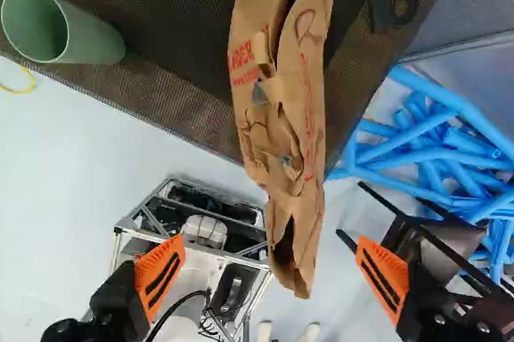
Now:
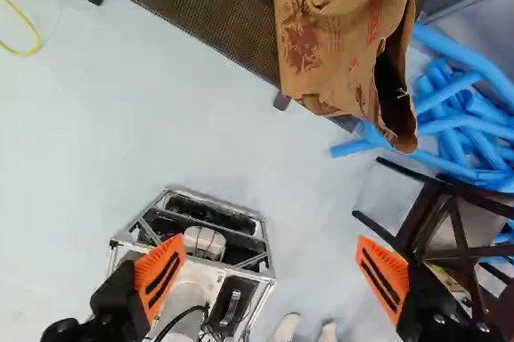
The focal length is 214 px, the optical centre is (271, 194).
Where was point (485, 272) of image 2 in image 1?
[465, 283]
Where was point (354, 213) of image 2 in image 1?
[337, 231]
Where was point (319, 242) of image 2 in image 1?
hidden
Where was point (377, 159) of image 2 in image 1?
[358, 184]
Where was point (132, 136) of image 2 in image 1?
[126, 165]
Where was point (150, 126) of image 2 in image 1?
[142, 155]
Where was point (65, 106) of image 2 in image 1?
[62, 139]
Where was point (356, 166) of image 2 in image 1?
[339, 190]
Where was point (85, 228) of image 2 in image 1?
[86, 246]
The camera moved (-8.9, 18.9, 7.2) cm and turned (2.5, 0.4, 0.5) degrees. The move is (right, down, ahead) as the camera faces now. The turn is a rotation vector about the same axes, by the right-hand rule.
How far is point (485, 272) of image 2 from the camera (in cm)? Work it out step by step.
Same point in image 1: (465, 283)
Lens distortion: too large to triangulate
Depth by eye ≈ 172.4 cm
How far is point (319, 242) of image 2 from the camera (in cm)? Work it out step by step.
Same point in image 1: hidden, so can't triangulate
Depth by eye ≈ 141.9 cm
